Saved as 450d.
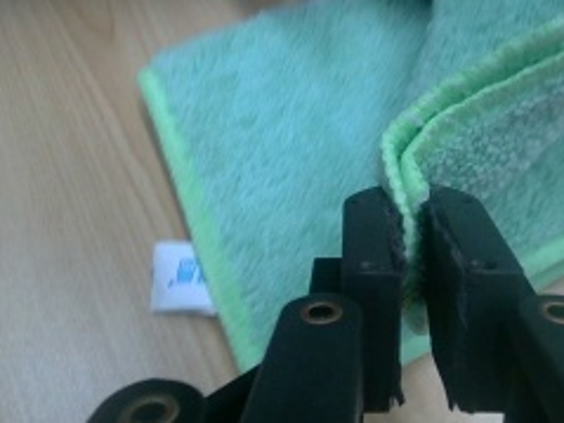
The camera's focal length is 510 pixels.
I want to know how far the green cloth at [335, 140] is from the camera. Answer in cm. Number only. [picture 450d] 16.6
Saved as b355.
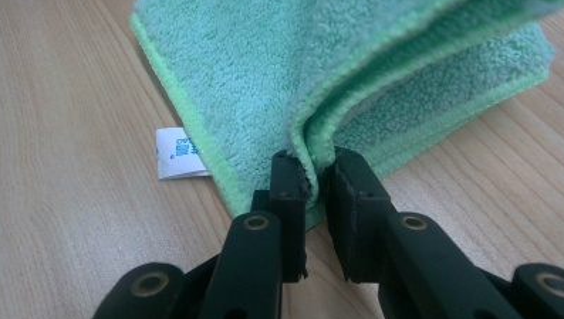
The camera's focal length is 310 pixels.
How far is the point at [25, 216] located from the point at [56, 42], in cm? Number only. 9.0
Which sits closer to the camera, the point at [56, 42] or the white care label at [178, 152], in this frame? white care label at [178, 152]
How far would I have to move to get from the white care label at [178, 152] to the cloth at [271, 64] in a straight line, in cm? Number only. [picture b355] 5.1
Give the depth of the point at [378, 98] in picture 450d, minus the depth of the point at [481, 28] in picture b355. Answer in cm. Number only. 10.4
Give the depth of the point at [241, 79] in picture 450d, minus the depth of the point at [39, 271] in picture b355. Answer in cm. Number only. 6.5
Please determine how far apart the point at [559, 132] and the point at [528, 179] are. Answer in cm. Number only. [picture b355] 2.5
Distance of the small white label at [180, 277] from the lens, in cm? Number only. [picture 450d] 16.2
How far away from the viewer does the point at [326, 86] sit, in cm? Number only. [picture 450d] 17.4
